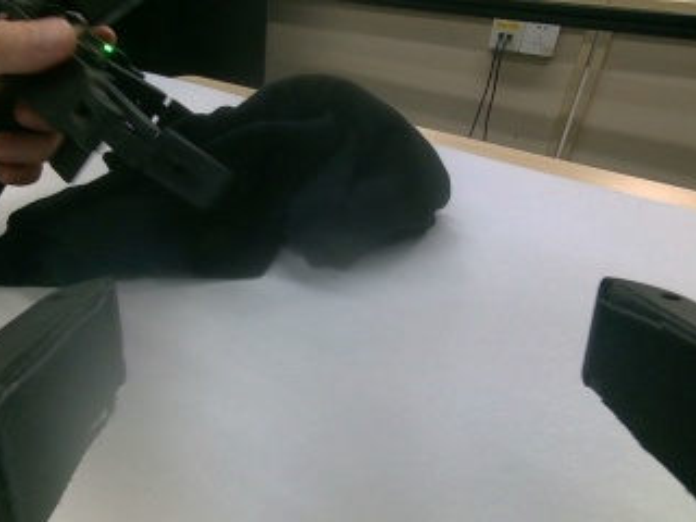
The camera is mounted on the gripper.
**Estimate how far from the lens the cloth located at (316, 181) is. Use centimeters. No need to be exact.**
around 27 centimeters

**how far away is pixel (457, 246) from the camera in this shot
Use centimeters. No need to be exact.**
around 30 centimeters

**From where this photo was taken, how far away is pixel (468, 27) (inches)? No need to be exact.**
around 54 inches

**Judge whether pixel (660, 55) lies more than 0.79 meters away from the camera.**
yep

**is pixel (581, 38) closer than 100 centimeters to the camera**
nope

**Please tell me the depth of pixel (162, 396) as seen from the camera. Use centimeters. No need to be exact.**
around 19 centimeters

